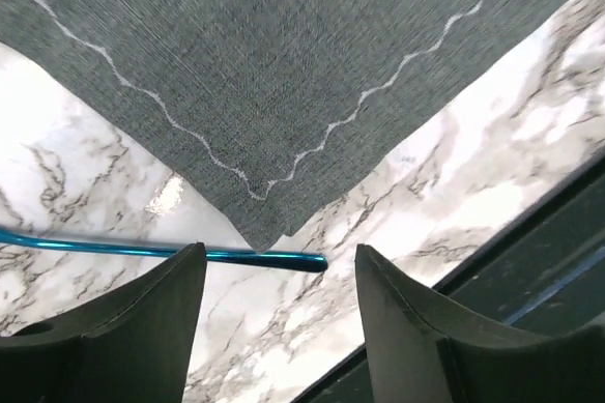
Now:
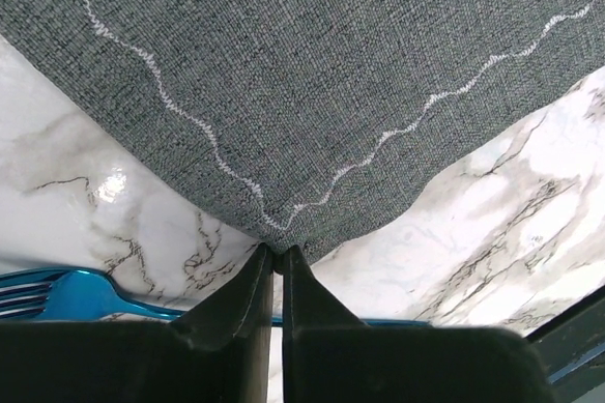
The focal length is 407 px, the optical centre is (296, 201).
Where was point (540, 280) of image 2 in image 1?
[436, 206]
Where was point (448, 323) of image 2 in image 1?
[344, 256]
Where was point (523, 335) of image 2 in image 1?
[447, 269]
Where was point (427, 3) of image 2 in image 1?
out of view
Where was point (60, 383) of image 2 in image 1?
on the gripper
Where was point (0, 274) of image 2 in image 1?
out of view
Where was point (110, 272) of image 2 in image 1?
out of view
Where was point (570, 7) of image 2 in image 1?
out of view
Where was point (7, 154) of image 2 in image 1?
out of view
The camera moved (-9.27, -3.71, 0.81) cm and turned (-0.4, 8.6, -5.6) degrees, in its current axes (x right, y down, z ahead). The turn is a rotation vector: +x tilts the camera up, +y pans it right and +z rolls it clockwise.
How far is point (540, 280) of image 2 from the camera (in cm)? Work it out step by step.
Match in image 1: (436, 206)
Lens distortion: small
Without the rotation = (436, 206) rotated by (0.4, -8.6, 5.6) degrees = (370, 213)
Parallax in x = 370 - 540 = -170 px
Pixels from centre = 370 - 296 = 74 px
Depth = (focal length * move right - pixels from centre * move ahead) / parallax = (407 * (-9.27) - 74 * 0.81) / (-170) = (-3772.89 - 59.94) / (-170) = -3832.83 / (-170) = 22.5 cm
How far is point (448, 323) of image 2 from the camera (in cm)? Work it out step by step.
Match in image 1: (344, 256)
Lens distortion: small
Without the rotation = (344, 256) rotated by (0.4, -8.6, 5.6) degrees = (277, 254)
Parallax in x = 277 - 448 = -171 px
Pixels from centre = 277 - 296 = -19 px
Depth = (focal length * move right - pixels from centre * move ahead) / parallax = (407 * (-9.27) - (-19) * 0.81) / (-171) = (-3772.89 - (-15.39)) / (-171) = -3757.5 / (-171) = 22.0 cm
